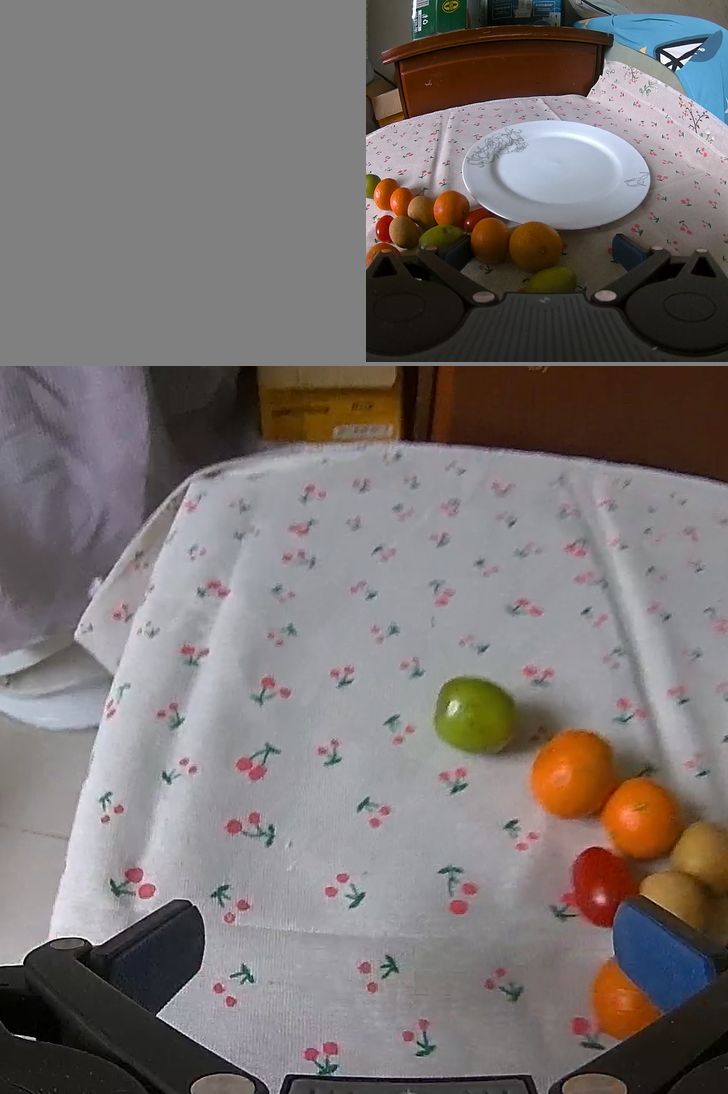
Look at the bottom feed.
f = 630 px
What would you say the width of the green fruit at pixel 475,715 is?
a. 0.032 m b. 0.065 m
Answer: a. 0.032 m
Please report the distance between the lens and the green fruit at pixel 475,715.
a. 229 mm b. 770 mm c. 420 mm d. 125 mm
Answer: a. 229 mm
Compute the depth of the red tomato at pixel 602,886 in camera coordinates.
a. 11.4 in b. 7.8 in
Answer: b. 7.8 in
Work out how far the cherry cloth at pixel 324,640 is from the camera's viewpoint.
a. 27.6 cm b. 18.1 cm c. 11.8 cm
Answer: a. 27.6 cm
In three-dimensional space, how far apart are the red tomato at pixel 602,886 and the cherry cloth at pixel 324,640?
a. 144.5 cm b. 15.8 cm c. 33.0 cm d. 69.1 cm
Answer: b. 15.8 cm
